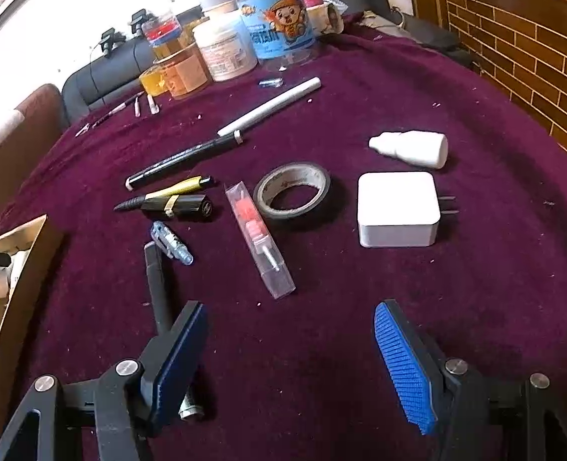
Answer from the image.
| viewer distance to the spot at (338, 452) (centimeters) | 11.9 |
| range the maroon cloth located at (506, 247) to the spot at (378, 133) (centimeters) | 15.5 |
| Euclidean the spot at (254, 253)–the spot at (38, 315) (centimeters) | 26.1 |
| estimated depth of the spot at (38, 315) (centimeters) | 24.2 |
